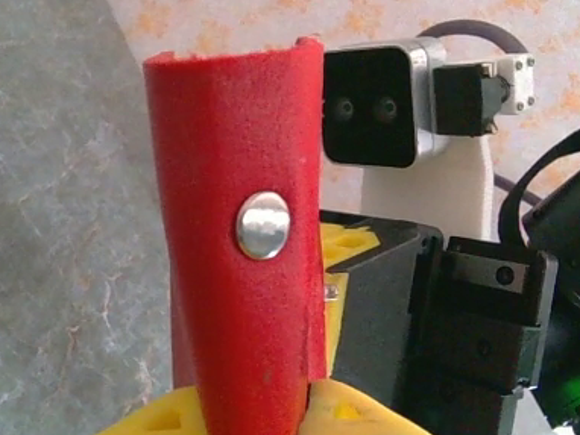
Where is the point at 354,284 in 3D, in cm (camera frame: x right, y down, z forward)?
(1.6, 1.7, 15.6)

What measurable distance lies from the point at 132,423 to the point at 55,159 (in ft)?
1.345

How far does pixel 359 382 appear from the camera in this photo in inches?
6.48

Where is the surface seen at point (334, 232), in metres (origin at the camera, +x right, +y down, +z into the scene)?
(0.014, 0.005, 0.188)

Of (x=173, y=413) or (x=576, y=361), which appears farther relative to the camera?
(x=576, y=361)

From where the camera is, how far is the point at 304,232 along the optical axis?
2.37 inches

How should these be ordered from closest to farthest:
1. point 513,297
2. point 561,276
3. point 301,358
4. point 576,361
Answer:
point 301,358, point 513,297, point 561,276, point 576,361

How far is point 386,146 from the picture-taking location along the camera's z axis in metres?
0.206

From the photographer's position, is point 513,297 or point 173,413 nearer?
point 173,413

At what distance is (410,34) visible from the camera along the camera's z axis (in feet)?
2.440

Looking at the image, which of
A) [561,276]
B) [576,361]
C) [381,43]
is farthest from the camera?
[576,361]

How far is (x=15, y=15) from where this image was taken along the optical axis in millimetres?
493

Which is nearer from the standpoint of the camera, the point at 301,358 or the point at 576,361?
the point at 301,358

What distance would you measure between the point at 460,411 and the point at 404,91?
0.101m

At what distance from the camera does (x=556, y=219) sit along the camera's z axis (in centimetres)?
24.1

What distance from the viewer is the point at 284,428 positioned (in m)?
0.066

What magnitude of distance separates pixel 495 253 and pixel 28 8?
492mm

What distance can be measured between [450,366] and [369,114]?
0.086 metres

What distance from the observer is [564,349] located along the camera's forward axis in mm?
275

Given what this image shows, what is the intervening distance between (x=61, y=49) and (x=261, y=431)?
1.852 ft

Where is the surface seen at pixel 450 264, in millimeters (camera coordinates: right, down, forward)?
(51, 15, 195)

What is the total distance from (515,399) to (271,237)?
149mm

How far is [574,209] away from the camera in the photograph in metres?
0.237
